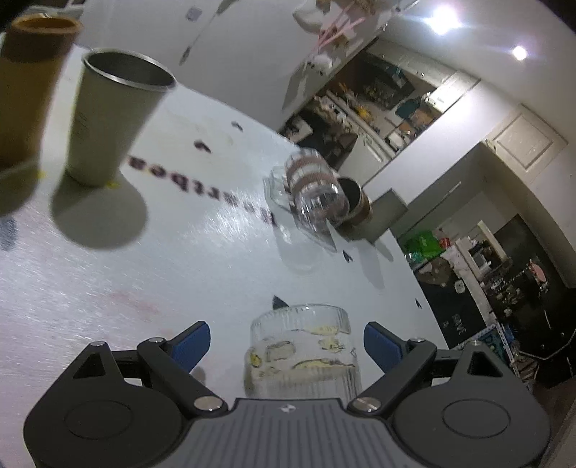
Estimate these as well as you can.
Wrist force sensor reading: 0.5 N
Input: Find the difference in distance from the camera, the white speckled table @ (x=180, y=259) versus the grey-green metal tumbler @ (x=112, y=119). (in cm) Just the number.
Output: 6.9
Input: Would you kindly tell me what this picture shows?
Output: A black two-fingered gripper is positioned around a pale, cup-like object on a light speckled table, with several other cup-like containers and a cluttered room in the background.
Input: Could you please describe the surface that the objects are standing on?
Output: They are standing on a pale, smooth tabletop with scattered dark specks and spots.
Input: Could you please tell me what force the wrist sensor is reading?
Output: The wrist force sensor is reading 0.5 N.
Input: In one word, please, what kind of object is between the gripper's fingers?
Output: Cup
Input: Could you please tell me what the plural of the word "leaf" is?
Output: The plural of "leaf" is "leaves".
